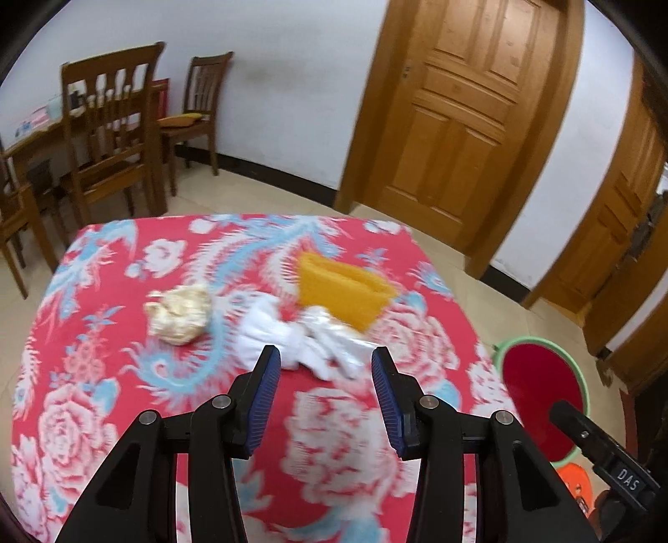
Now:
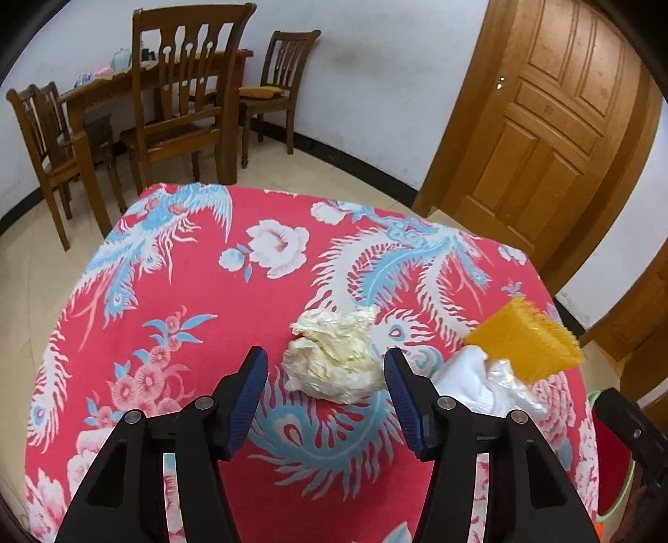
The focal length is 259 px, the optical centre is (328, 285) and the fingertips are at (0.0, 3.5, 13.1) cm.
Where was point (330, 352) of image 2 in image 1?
[169, 308]
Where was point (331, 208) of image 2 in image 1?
[205, 221]
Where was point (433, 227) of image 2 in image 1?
[293, 219]
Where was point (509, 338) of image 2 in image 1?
[312, 286]
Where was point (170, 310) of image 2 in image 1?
[98, 308]
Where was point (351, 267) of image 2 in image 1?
[210, 261]
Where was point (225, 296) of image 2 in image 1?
[129, 294]
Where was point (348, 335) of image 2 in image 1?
[181, 298]
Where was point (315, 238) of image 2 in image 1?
[189, 246]
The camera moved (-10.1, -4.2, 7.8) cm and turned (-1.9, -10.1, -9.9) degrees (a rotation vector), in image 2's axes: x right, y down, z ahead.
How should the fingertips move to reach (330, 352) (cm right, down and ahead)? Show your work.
Same point in image 1: (169, 308)
Lens distortion: too large to triangulate
Depth ≈ 12.9 cm
Right of the camera = (x − centre x) × depth ÷ focal length = (330 − 328) × 12.9 ÷ 259 = 0.1 cm
Down from the camera = (y − centre y) × depth ÷ focal length = (352 − 285) × 12.9 ÷ 259 = 3.3 cm
From the fingertips = (right, down, depth) − fingertips = (0.1, 3.3, 12.9) − (0.0, 3.5, 13.1) = (0.1, -0.2, -0.2) cm
Would closing now pinch that exact spot? yes
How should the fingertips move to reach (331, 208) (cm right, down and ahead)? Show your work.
Same point in image 1: (205, 221)
Lens distortion: too large to triangulate
Depth ≈ 28.2 cm
Right of the camera ≈ 0.3 cm
Down from the camera ≈ -8.7 cm
From the fingertips = (right, down, depth) − fingertips = (0.3, -8.7, 28.2) − (0.0, 3.5, 13.1) = (0.3, -12.2, 15.1) cm
Would closing now pinch that exact spot? no
